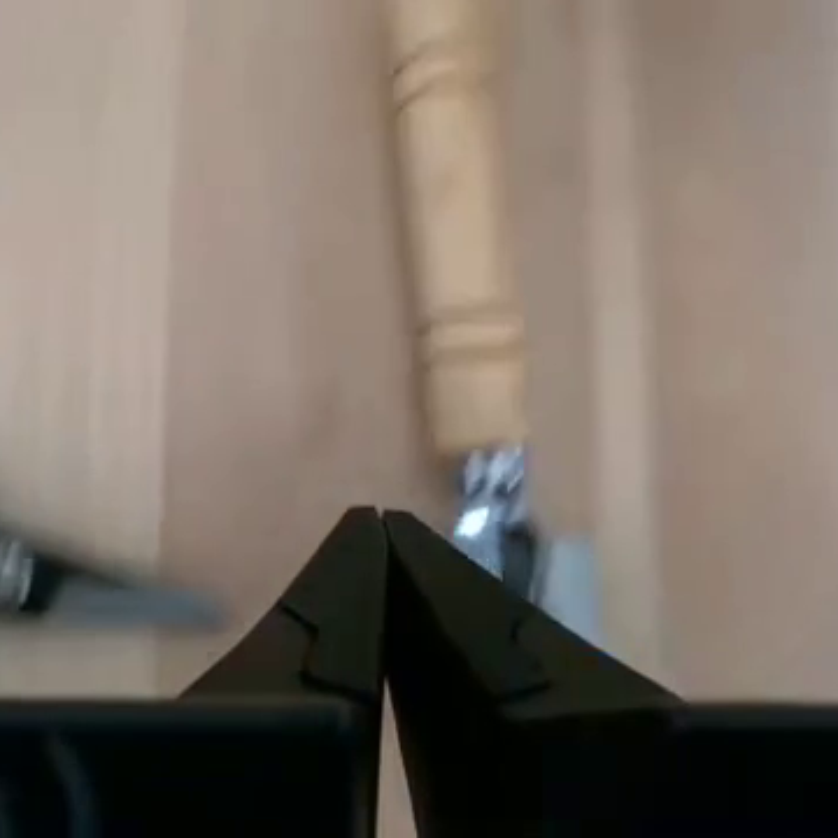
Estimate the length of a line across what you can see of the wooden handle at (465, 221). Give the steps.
Actual size ~ 1.7 cm
Edges: (410, 228), (502, 218)
Size in pixels = sqrt((502 - 410)**2 + (228 - 218)**2) = 93 px
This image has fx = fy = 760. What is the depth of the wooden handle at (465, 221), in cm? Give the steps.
Depth = focal length * actual size / size in pixels = 760 * 1.7 / 93 = 13.9 cm
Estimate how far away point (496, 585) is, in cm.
8.0
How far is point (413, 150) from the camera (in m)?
0.145
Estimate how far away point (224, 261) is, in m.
0.144
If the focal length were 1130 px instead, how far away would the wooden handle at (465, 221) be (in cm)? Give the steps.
Depth = focal length * actual size / size in pixels = 1130 * 1.7 / 93 = 20.7 cm
